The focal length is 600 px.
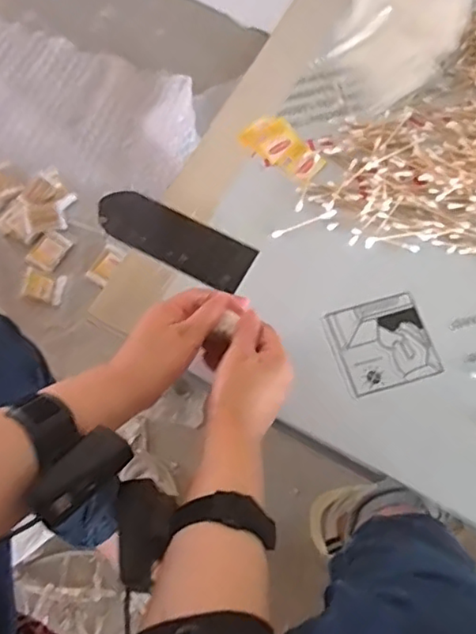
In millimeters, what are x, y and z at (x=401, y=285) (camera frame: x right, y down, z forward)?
(170, -33, 624)

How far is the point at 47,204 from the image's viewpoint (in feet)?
3.651

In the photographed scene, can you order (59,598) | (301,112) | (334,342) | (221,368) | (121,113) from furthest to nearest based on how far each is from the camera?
(121,113), (59,598), (301,112), (334,342), (221,368)

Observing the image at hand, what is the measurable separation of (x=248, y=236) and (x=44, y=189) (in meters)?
0.619

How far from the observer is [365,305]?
2.035ft

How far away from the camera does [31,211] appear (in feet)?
3.622

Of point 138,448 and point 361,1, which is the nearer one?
point 361,1

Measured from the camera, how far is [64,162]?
117.2 cm

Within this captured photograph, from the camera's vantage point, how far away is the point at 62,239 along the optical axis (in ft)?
3.668

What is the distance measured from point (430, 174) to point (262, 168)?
0.182 meters

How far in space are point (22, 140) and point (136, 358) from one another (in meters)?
0.858

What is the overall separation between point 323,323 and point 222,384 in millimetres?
172

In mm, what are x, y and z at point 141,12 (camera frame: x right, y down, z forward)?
(-205, -646, 1254)

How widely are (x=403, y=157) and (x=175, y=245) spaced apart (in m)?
0.268

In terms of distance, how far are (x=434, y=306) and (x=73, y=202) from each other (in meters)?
0.756

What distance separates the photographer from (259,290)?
0.625 meters

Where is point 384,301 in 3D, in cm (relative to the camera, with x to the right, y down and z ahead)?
(15.2, -1.6, 62.1)

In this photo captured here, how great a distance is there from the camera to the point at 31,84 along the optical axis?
47.90 inches

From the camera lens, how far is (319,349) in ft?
1.987

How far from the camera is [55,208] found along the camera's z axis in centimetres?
111.6

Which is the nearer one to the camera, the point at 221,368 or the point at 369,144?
the point at 221,368

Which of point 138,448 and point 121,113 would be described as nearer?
point 138,448

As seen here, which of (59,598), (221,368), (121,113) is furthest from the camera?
(121,113)
